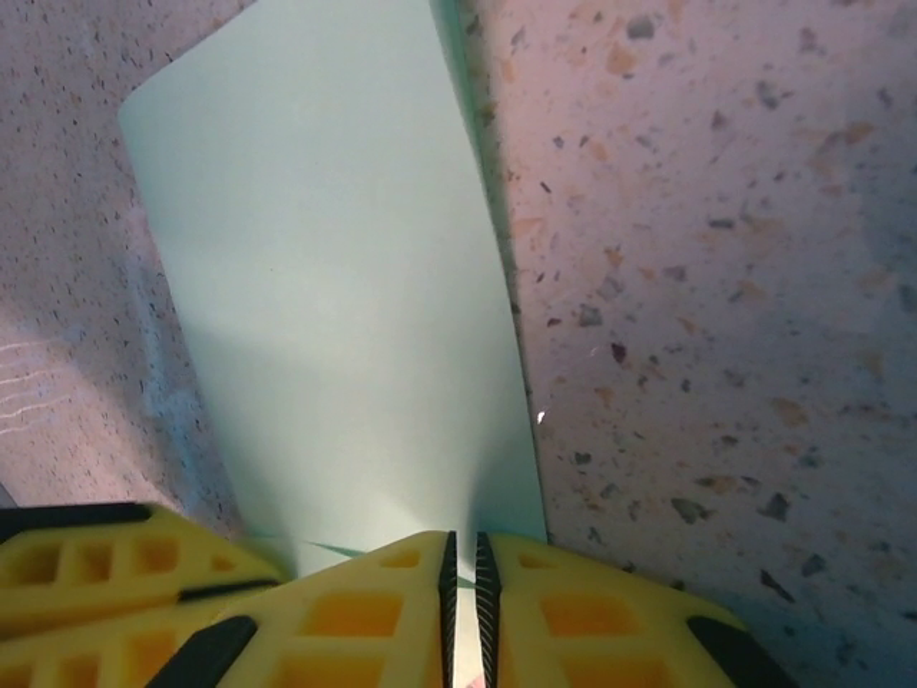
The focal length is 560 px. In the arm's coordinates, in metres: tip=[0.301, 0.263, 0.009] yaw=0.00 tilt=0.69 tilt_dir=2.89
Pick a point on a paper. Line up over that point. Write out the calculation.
Paper: at (330, 260)
Where the gripper would land: (481, 548)
Offset right in the picture ≈ -0.033 m
Offset up in the picture ≈ 0.047 m
Picture right, in the arm's axes = (cos(yaw), sin(yaw)) = (cos(0.00), sin(0.00)) = (1.000, 0.000)
Picture up, in the arm's axes = (-sin(yaw), cos(yaw)) = (0.000, 1.000)
Move = offset right × picture right + offset up × picture up = -0.033 × (1.000, 0.000) + 0.047 × (0.000, 1.000) = (-0.033, 0.047) m
Target = tip + move = (0.301, 0.263) + (-0.033, 0.047) = (0.268, 0.310) m
Length of the move = √((-0.033)² + 0.047²) = 0.057 m
Lined up to begin with (within 0.02 m)? 0.057 ≥ 0.02, so no
